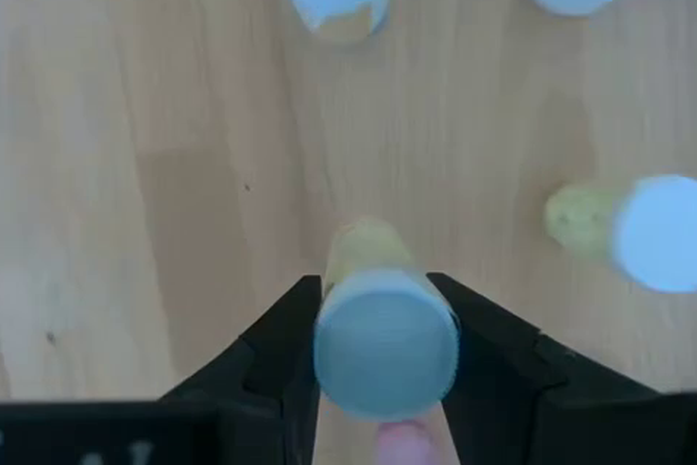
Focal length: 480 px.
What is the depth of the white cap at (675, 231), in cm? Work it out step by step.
True size ≈ 2.6 cm
Edge pixels: (675, 176), (675, 291)
Size in pixels = 291 - 176 = 115 px
Depth = focal length · true size / size in pixels = 480 · 2.6 / 115 = 10.9 cm
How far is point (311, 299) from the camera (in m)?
0.090
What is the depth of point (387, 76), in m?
0.173
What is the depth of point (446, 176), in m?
0.172
